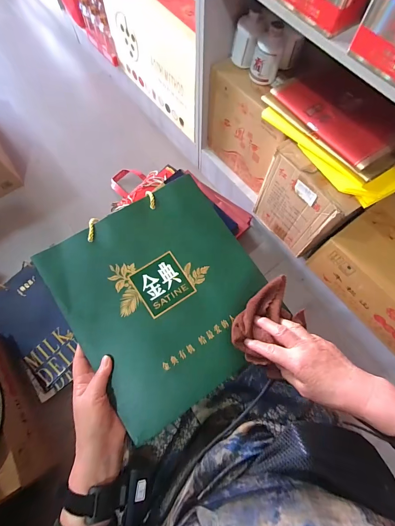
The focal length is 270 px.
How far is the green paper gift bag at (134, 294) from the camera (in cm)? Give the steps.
Endpoints: (114, 211), (214, 390)
Actual size ≈ 32.8 cm
Apparent size = √((214 - 114)² + (390 - 211)²) = 205 px
Distance from the camera = focal length · actual size / apparent size = 270 · 32.8 / 205 = 43.2 cm
